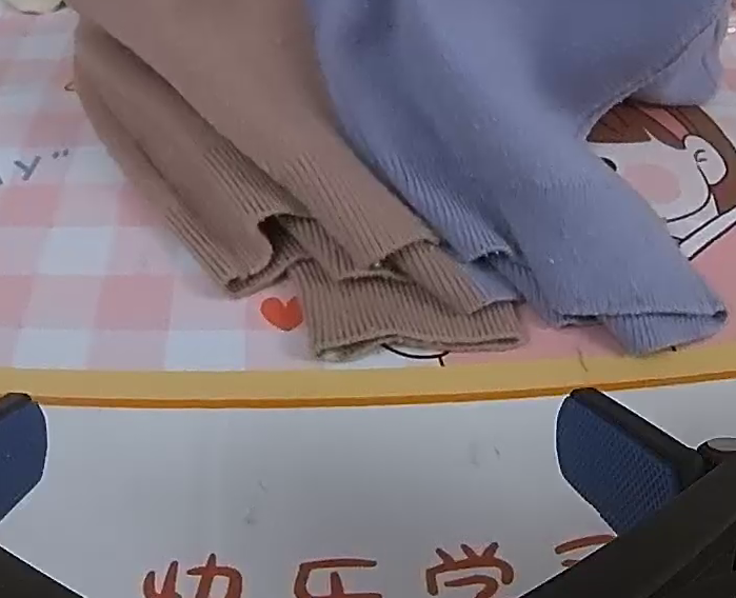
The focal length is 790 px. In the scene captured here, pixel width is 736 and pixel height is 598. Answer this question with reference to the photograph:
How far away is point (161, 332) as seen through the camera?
0.257 m

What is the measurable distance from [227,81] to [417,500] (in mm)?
153

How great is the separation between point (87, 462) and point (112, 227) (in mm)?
103

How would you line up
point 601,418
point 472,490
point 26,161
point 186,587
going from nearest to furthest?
point 601,418
point 186,587
point 472,490
point 26,161

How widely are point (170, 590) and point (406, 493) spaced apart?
72mm

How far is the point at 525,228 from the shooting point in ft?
0.853

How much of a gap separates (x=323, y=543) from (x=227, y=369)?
68 millimetres

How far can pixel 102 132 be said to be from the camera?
318 millimetres

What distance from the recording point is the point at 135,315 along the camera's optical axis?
0.261 m

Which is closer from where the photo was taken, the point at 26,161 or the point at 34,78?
the point at 26,161

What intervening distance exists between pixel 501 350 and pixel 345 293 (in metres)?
0.056

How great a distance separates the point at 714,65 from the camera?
1.213 feet

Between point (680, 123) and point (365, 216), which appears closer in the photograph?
point (365, 216)

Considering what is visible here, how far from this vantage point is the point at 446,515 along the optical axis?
22.0 cm

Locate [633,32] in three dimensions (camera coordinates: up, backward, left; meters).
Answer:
(0.099, -0.277, -0.103)

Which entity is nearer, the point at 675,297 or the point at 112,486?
the point at 112,486

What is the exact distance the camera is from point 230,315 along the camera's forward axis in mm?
264

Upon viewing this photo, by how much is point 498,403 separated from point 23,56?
29.8 centimetres

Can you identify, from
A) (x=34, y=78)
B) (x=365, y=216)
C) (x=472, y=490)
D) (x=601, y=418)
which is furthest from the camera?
(x=34, y=78)

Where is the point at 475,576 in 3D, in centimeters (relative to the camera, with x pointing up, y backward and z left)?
(-7.7, -20.7, -3.0)

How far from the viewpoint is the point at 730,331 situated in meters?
0.274

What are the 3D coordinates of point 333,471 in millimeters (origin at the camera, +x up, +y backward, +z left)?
(-51, -227, 10)

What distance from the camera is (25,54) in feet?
1.219
